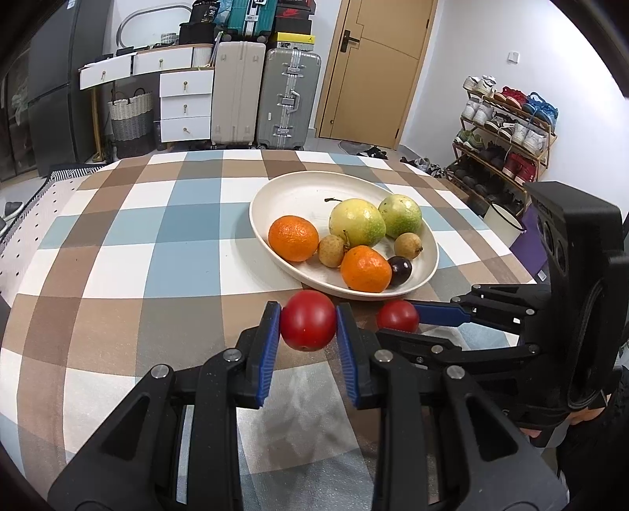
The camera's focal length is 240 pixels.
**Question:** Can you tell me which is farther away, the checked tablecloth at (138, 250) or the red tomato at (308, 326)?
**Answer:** The checked tablecloth.

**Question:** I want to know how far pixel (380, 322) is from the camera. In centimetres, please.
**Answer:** 16.1cm.

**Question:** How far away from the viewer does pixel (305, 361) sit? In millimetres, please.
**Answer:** 148mm.

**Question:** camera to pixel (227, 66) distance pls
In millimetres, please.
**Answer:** 1086mm.

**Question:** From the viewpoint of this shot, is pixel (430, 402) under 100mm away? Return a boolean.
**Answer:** True

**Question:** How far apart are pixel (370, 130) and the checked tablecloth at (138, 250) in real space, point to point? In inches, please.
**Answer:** 93.1in.

